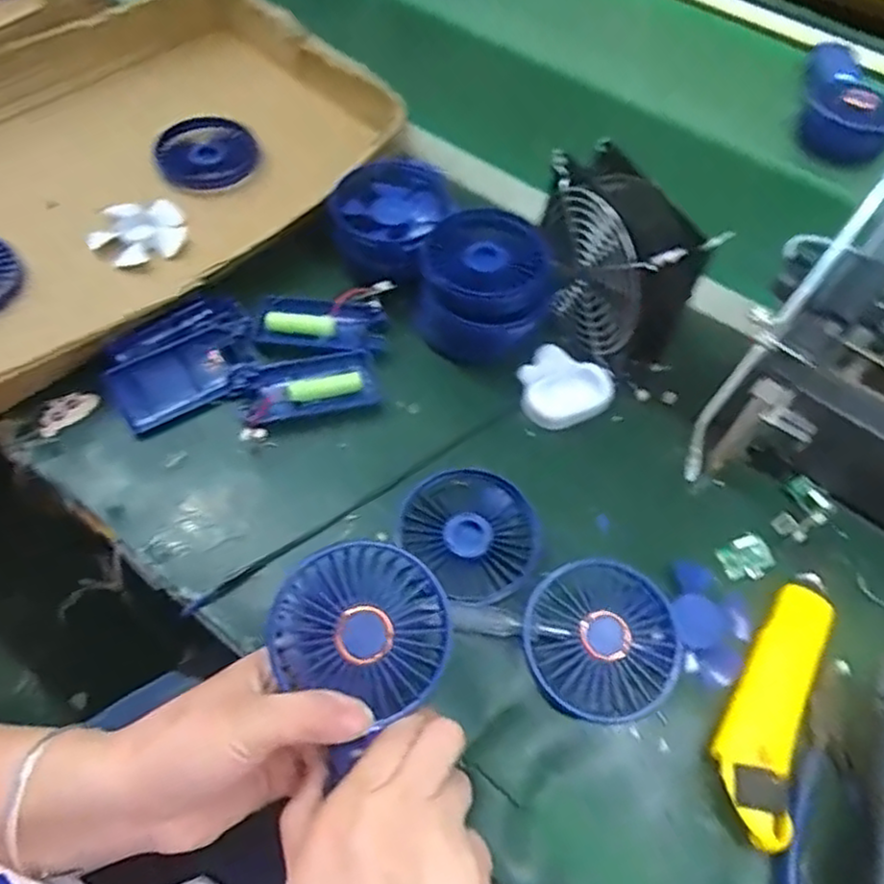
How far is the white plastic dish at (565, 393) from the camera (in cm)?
50.1
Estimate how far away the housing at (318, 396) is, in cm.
49.0
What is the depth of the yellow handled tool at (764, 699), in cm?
39.3
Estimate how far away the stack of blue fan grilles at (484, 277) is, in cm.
50.7
